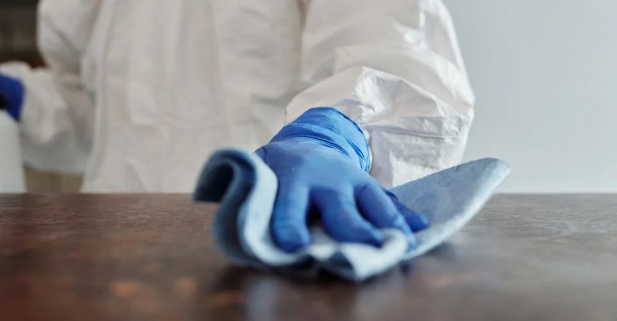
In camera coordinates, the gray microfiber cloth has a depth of 94.2 centimetres.
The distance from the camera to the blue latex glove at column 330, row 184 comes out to 106.6 centimetres.
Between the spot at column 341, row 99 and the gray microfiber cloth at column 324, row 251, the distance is 64.3 centimetres.
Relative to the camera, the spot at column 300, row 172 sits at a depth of 107.7 centimetres.
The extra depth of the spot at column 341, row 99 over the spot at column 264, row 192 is 57.1 centimetres.
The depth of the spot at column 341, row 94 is 158.1 centimetres.
